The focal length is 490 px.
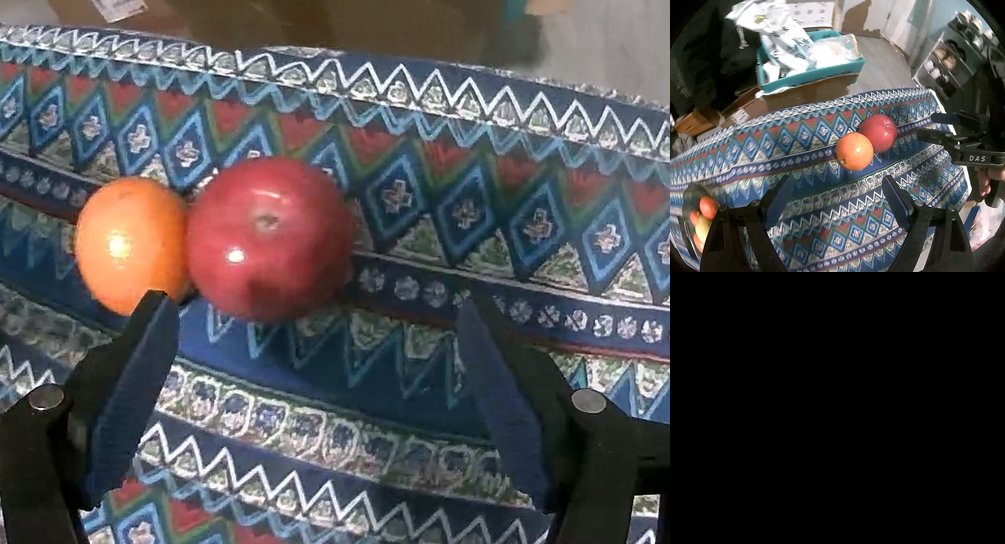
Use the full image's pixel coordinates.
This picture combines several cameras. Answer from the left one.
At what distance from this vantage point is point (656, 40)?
61.0 centimetres

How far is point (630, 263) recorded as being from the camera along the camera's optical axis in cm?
21.0

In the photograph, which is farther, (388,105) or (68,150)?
(68,150)

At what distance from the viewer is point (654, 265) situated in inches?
8.14

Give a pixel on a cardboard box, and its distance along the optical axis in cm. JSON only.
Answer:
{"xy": [339, 6], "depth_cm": 38.3}

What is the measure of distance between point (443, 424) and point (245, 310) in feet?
0.344

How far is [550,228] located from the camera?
8.59 inches

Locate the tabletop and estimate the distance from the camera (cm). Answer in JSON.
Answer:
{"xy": [617, 236], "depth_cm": 21.1}

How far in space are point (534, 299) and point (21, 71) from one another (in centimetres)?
33.4

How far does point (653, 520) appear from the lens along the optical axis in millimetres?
183

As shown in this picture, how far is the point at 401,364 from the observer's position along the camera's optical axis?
226 millimetres

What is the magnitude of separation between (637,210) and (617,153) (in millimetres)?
30

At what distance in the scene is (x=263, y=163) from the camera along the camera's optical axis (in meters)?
0.188

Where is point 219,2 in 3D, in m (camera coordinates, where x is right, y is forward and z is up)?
(-0.107, 0.396, 0.246)

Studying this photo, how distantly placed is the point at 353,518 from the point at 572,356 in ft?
0.415

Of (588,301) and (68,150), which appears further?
(68,150)

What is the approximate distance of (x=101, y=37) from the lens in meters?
0.252

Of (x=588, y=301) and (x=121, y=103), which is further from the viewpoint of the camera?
(x=121, y=103)

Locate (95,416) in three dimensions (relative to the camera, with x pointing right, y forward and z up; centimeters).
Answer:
(-4.0, 7.4, -2.6)
